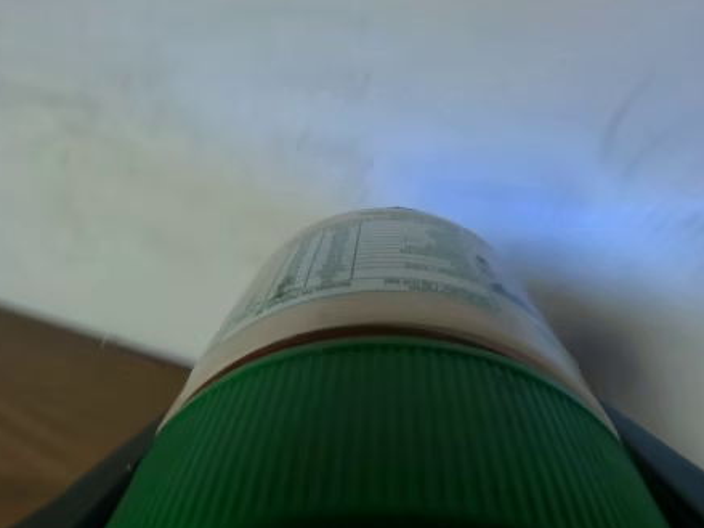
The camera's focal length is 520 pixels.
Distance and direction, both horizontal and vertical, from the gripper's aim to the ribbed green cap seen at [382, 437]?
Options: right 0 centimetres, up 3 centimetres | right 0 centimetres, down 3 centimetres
right 0 centimetres, up 3 centimetres
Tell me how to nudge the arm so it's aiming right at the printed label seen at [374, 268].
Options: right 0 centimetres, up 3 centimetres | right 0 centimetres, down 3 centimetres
right 0 centimetres, up 3 centimetres
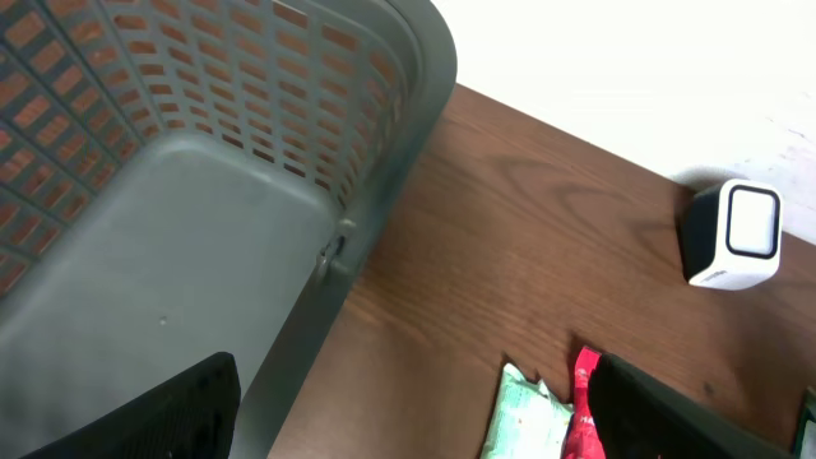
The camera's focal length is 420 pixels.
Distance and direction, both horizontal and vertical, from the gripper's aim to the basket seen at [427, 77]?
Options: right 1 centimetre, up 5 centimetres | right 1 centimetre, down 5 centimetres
right 1 centimetre, up 5 centimetres
